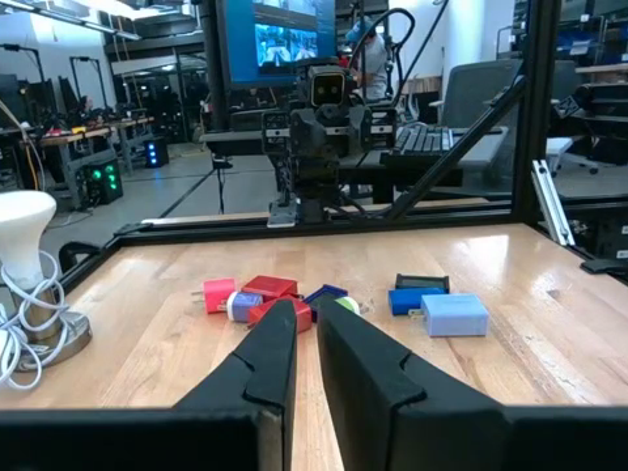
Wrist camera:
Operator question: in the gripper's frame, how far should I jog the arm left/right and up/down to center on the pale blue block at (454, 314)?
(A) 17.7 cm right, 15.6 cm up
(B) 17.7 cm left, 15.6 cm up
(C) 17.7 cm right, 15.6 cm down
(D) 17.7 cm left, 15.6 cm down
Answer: C
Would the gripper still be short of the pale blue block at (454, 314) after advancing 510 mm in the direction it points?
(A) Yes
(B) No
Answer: B
